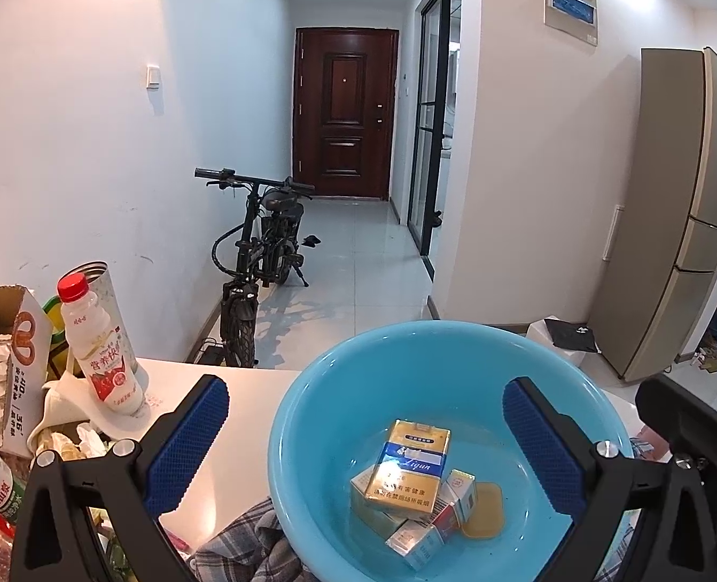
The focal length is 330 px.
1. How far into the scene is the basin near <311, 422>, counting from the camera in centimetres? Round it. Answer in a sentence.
It's about 25 cm away.
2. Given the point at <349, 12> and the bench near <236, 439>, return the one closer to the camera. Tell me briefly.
Closer: the bench near <236, 439>
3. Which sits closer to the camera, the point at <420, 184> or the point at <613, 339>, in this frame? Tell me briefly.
The point at <613, 339>, by the look of it.
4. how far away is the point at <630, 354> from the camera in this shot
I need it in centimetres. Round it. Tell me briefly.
About 124 cm.
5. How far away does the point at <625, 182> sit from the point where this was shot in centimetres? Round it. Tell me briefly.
About 124 cm from the camera.
